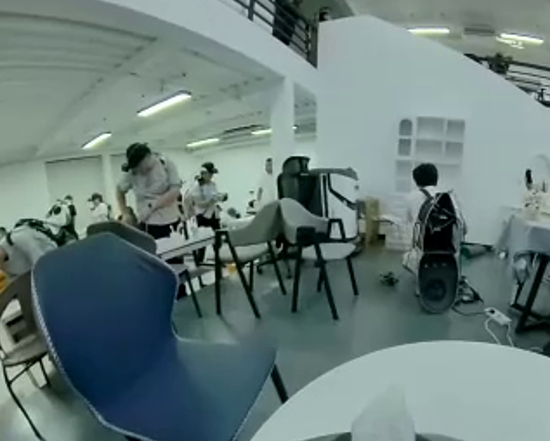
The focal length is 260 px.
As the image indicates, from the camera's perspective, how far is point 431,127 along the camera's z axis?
153.25 inches

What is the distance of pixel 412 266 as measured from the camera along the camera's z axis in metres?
2.266

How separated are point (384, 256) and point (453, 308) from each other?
1.768 m

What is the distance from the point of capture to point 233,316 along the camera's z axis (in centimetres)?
224.4

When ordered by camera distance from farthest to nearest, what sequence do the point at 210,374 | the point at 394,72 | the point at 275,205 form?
the point at 394,72, the point at 275,205, the point at 210,374

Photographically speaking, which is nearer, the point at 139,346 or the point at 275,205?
the point at 139,346

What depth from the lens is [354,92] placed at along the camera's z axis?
466.5 cm

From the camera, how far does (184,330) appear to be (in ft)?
6.937

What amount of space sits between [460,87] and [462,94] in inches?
4.95

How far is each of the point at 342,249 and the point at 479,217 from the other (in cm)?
304.4

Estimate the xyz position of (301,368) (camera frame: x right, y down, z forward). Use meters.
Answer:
(0.107, 0.872, 1.423)

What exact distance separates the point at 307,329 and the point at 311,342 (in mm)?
182

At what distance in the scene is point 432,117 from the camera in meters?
3.872

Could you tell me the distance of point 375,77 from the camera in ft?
14.521

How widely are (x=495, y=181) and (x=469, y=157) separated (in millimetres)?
595

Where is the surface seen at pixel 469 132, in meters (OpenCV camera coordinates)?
(2.918, -1.651, 3.575)

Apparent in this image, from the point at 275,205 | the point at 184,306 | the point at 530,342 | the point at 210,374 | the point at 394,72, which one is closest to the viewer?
the point at 210,374

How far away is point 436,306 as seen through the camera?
1.773m

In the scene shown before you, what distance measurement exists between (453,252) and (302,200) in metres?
1.800

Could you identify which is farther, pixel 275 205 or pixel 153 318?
pixel 275 205

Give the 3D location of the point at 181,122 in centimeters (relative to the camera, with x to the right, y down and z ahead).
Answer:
(-237.2, -244.7, 706.4)

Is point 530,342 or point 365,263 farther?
point 365,263

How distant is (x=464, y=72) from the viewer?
3580 millimetres
